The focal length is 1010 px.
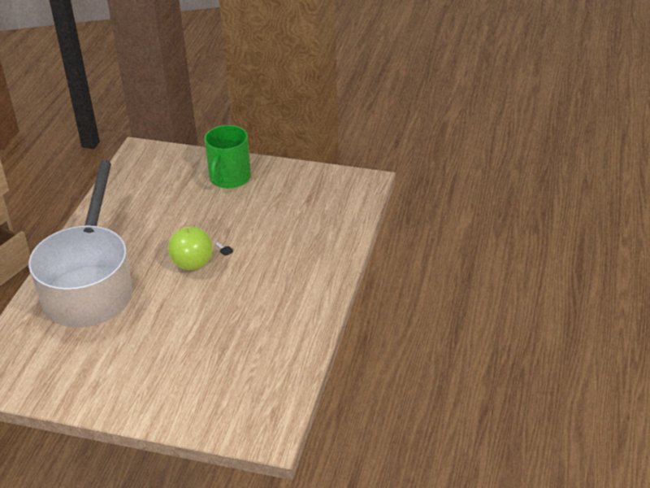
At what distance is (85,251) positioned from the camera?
189.0 centimetres

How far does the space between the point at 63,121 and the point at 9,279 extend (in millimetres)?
907

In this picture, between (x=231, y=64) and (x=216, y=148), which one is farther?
(x=231, y=64)

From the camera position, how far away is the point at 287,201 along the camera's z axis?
2.050 meters

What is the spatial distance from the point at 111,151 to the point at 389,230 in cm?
112.4

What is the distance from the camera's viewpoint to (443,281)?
10.468 ft

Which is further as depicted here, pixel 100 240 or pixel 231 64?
pixel 231 64

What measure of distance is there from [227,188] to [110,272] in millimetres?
324

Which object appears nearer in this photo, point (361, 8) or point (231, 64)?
point (231, 64)

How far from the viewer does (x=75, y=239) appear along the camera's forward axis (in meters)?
1.868

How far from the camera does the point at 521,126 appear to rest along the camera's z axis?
3833 millimetres

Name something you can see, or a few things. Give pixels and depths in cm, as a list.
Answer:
- mug (227, 156): 203.6 cm

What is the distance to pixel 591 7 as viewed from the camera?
453.2 cm

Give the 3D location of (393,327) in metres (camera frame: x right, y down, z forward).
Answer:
(0.206, 0.250, 3.041)

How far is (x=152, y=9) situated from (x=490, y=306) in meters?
1.421

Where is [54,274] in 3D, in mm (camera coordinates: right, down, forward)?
(-502, 56, 1878)

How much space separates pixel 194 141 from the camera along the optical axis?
3.762 meters

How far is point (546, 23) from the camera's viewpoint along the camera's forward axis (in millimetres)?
4429
